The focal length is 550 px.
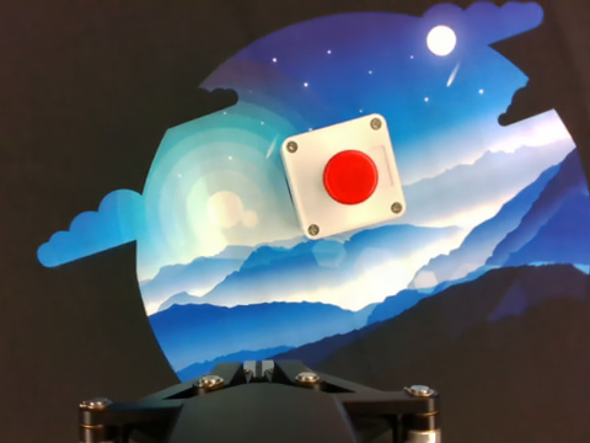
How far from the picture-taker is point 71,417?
1.424ft

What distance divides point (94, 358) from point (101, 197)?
5.05 inches

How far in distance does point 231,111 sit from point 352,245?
141 millimetres

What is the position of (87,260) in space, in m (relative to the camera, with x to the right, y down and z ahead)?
(-0.162, 0.030, 0.427)

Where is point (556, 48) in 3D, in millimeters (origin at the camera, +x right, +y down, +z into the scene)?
(199, -132, 439)

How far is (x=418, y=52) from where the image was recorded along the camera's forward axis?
1.420ft

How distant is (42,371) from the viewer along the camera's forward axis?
430 millimetres

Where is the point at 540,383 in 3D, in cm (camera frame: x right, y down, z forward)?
(19.7, 13.0, 45.9)

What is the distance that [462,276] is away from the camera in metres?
0.449

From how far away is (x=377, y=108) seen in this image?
0.434 m

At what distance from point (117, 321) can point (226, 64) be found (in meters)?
0.218

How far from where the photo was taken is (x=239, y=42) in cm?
42.3

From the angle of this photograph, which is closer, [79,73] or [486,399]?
[79,73]

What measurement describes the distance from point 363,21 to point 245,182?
15.1cm

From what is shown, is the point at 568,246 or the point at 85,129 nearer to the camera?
the point at 85,129

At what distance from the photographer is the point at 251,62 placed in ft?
1.395

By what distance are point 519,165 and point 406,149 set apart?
0.089 m

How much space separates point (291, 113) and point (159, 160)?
0.109 metres

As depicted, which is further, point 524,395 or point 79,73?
point 524,395

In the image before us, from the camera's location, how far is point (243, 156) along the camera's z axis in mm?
430

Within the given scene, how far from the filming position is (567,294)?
1.494 feet
